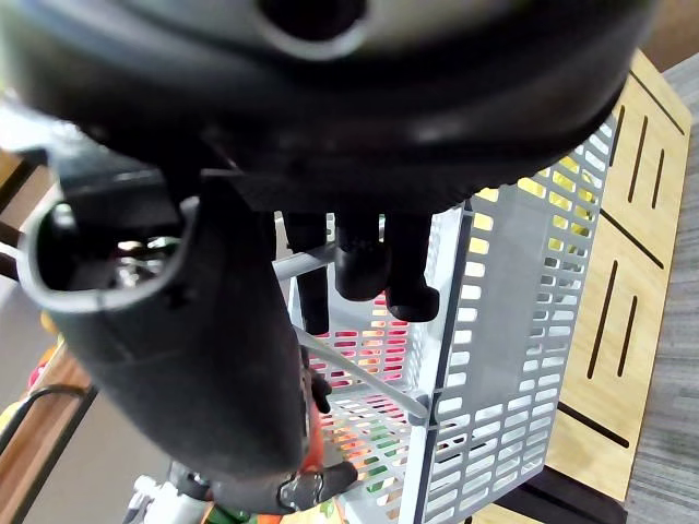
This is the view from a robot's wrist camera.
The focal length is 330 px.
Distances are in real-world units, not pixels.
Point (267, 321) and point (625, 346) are 89.2 cm apart.
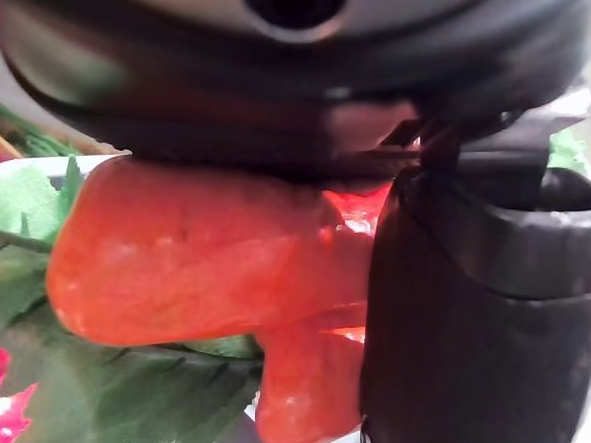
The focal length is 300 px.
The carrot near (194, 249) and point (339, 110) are 3.8 cm apart.
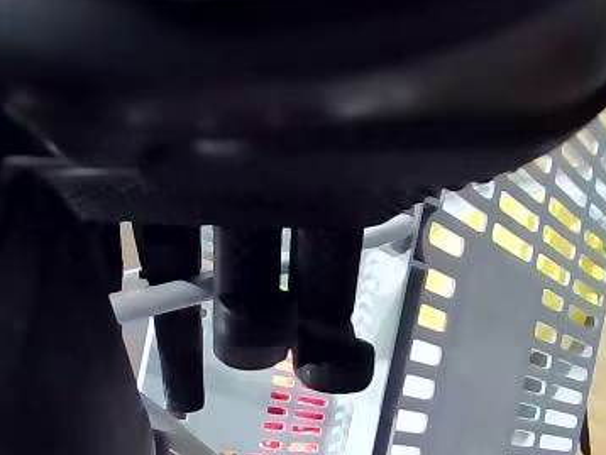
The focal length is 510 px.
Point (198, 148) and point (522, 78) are 3.6 cm apart.
